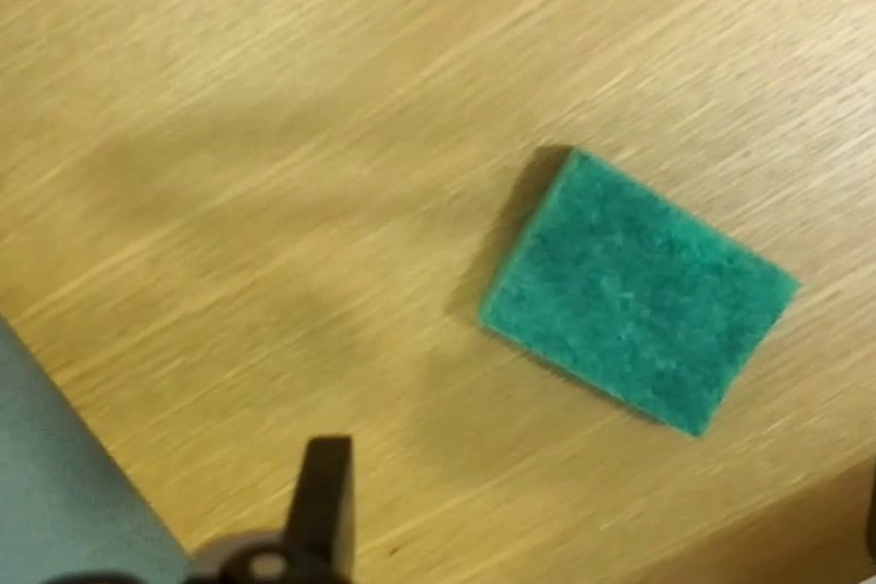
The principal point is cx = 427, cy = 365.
- Please state where the teal sponge is relative to the camera as three numbers (x, y, z) in inches, using axes x right, y down, z forward.
= [2.5, -0.8, 11.8]
